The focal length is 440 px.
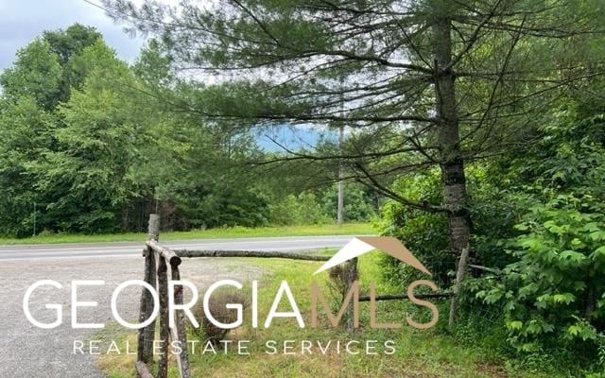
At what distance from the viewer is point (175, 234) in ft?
50.6

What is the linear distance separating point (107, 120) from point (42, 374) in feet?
44.2

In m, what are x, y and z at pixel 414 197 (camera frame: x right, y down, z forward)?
(1.45, 0.10, 5.75)

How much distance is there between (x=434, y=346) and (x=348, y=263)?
1.11 m

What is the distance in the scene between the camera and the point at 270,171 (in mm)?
4457

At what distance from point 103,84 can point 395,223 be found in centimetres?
398

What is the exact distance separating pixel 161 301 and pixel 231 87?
198 cm

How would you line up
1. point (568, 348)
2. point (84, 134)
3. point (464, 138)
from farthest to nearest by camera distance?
point (84, 134), point (464, 138), point (568, 348)

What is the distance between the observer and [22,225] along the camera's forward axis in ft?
51.9

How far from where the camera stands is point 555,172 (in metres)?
4.32

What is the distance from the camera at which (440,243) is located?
5.24 metres

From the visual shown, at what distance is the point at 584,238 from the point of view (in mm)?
3127

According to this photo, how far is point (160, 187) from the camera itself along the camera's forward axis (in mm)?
4797

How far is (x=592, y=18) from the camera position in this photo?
360cm

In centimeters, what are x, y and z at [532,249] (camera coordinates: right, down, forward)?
(166, 43, 320)

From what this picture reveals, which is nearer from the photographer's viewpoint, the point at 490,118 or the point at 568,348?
the point at 568,348

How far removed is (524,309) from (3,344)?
15.5ft

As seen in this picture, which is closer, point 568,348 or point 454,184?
point 568,348

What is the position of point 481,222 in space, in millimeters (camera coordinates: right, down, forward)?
(1929, 361, 4777)

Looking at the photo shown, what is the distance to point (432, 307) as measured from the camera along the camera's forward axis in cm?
466

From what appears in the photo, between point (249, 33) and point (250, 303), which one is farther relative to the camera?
point (250, 303)

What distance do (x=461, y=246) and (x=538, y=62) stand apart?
192 cm

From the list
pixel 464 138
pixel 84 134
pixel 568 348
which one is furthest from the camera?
pixel 84 134
